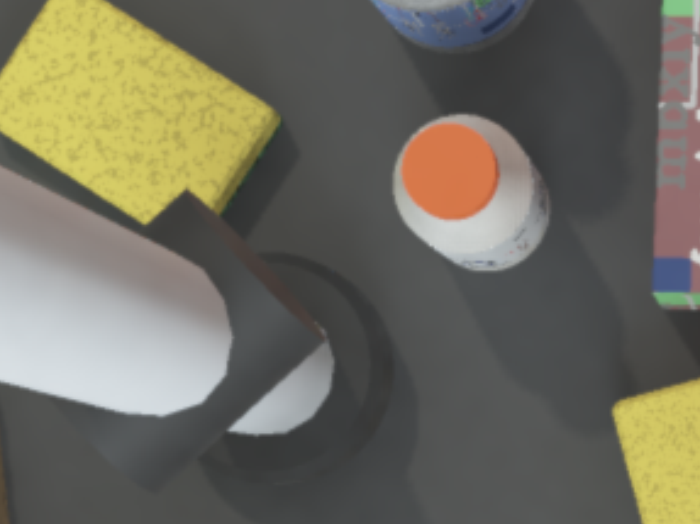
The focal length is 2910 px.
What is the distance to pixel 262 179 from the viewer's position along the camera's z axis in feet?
3.464

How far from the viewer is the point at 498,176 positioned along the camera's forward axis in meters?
0.934

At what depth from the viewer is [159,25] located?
3.498ft

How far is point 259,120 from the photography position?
3.386 feet

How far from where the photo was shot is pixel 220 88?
1.035 metres
